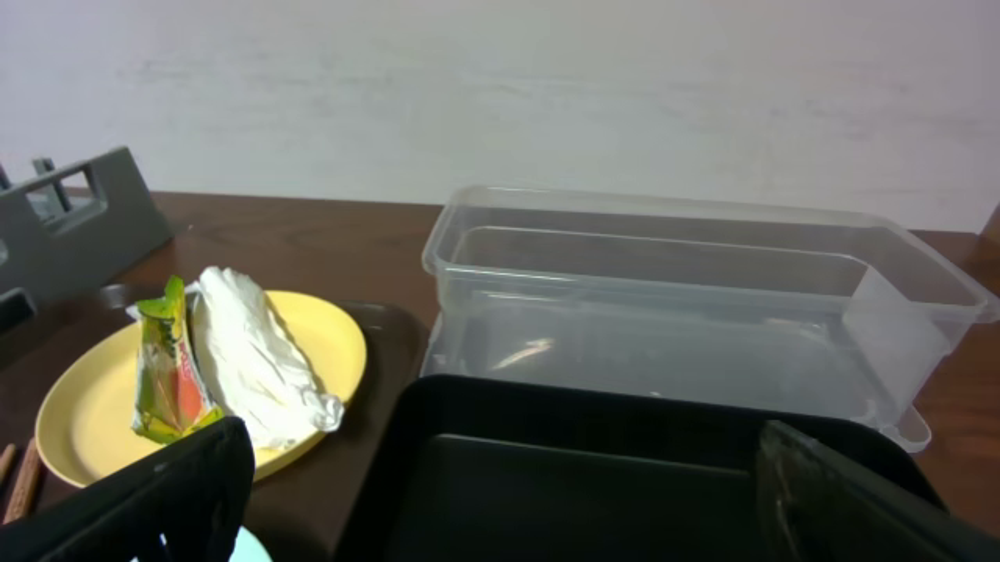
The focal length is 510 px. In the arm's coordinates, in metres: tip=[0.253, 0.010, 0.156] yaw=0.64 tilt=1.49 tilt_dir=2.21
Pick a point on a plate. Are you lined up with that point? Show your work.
Plate: pixel (88, 442)
Spot straight below the gripper: below the image
Error right in the image ≈ -0.238 m
Error up in the image ≈ 0.141 m
Image right, in the arm's axes = (cos(yaw), sin(yaw)) = (cos(0.64), sin(0.64)) = (0.802, 0.597)
Image up, in the arm's axes = (-sin(yaw), cos(yaw)) = (-0.597, 0.802)
Move = error right × image right + error up × image up = -0.238 × (0.802, 0.597) + 0.141 × (-0.597, 0.802) = (-0.275, -0.029) m
New position = tip + move = (0.253, 0.010) + (-0.275, -0.029) = (-0.022, -0.019) m
Length of the move = √((-0.275)² + (-0.029)²) = 0.277 m
Lined up (within 0.02 m)? 0.277 ≥ 0.02, so no
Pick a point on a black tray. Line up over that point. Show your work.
Black tray: pixel (525, 473)
Spot straight below the gripper: below the image
Error right in the image ≈ 0.016 m
Error up in the image ≈ 0.133 m
Image right, in the arm's axes = (cos(yaw), sin(yaw)) = (cos(0.64), sin(0.64)) = (0.802, 0.597)
Image up, in the arm's axes = (-sin(yaw), cos(yaw)) = (-0.597, 0.802)
Move = error right × image right + error up × image up = 0.016 × (0.802, 0.597) + 0.133 × (-0.597, 0.802) = (-0.067, 0.116) m
New position = tip + move = (0.253, 0.010) + (-0.067, 0.116) = (0.186, 0.126) m
Length of the move = √((-0.067)² + 0.116²) = 0.134 m
Lined up to begin with (within 0.02 m)? 0.134 ≥ 0.02, so no
